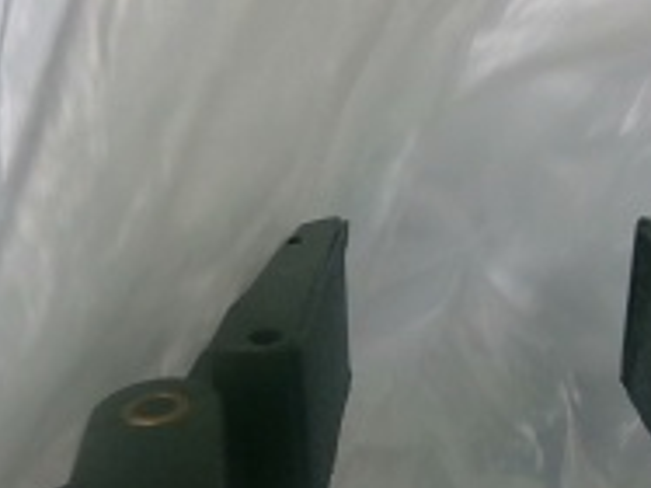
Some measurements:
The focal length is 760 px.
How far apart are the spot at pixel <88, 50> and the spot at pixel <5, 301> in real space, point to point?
about 58 millimetres

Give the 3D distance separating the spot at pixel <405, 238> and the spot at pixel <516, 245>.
about 23 millimetres

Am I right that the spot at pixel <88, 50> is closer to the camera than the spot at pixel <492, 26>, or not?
no

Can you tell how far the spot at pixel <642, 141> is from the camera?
about 126 millimetres

